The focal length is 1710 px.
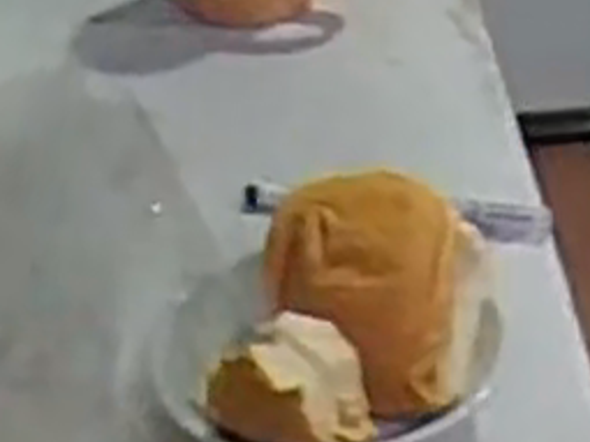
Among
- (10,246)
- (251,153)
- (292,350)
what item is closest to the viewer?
(292,350)

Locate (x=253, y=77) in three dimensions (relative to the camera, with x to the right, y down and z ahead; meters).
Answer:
(-0.021, -0.073, 0.871)

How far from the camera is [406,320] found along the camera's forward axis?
0.63 metres

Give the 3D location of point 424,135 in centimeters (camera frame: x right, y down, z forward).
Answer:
(6.7, -4.4, 89.8)

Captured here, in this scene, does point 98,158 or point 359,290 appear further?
point 98,158

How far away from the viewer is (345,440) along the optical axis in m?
0.60

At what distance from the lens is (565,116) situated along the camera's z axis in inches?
80.09

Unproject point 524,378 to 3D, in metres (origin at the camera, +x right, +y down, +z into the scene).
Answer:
(0.085, 0.059, 0.645)

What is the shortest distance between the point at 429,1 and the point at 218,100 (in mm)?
123

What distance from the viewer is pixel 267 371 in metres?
0.60

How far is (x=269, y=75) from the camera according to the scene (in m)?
0.87

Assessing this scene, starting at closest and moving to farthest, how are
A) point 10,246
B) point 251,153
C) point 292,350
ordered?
1. point 292,350
2. point 10,246
3. point 251,153

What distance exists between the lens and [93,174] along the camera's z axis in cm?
79.0

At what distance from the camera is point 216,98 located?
2.837ft

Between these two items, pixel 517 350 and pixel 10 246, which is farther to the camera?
pixel 10 246

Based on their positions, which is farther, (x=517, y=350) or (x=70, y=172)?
(x=70, y=172)

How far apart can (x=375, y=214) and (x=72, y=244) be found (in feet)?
0.55

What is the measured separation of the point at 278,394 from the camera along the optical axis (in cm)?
59.2

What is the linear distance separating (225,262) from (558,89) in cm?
132.7

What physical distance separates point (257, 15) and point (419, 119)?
10.0 centimetres

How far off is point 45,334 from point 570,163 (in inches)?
55.88

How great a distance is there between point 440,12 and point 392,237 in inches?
11.19

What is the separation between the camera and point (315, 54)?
0.88 meters
